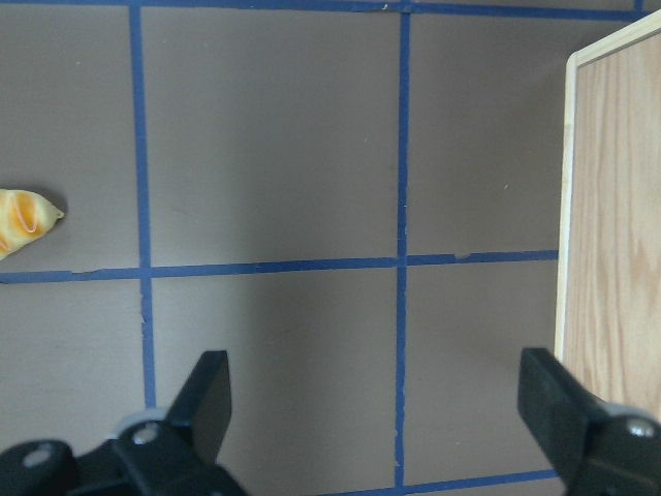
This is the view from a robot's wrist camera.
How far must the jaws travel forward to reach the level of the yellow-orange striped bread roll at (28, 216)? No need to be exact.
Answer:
0.24 metres
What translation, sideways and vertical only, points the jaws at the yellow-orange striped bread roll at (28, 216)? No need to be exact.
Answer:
0.27 metres to the left, then 0.01 metres up
